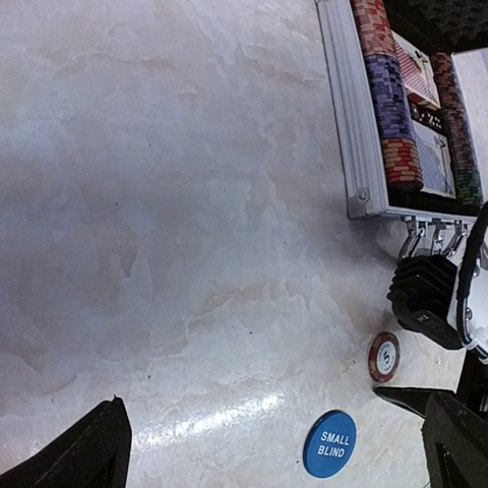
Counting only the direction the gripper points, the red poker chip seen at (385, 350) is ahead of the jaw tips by 14 centimeters.
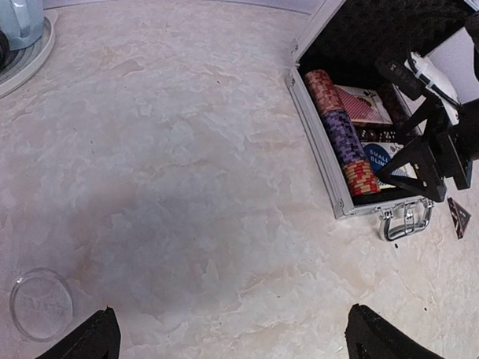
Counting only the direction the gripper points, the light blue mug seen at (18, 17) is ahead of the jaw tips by 21 centimeters.
